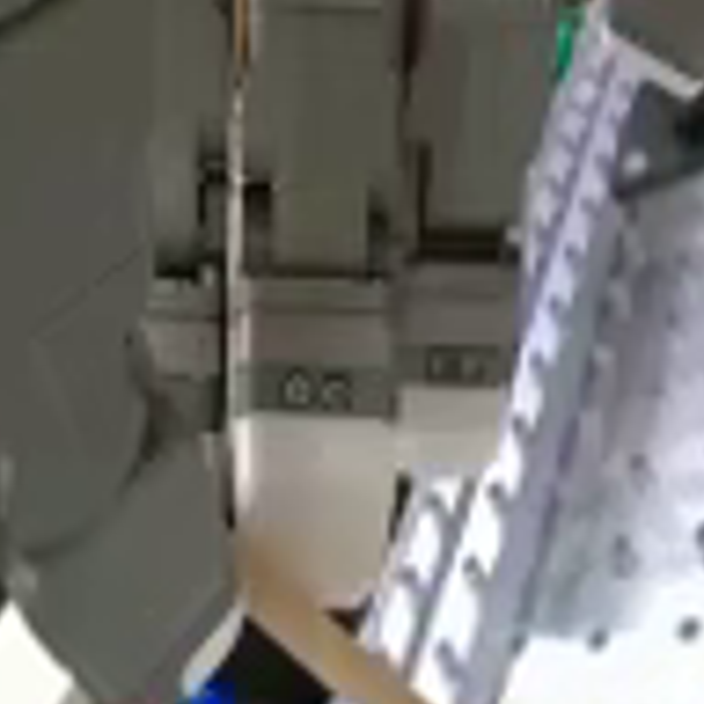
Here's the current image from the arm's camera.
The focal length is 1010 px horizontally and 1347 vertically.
Check if the spot at column 627, row 267 is closer to camera than the spot at column 634, row 539. Return a boolean.

false

Check if the spot at column 700, row 656 is closer to camera than the spot at column 671, row 421. Return a boolean.

true

The spot at column 634, row 539 from the spot at column 649, row 209, distance in inches?

about 5.3 inches

Would you say the spot at column 627, row 135 sits under 40 inches away from the camera? Return a boolean.

true

Give me the range from the camera to the spot at column 649, row 209. (in inches)

about 15.4 inches

From the viewpoint of this shot, is the spot at column 634, row 223 under 7.7 inches away? Return a boolean.

false

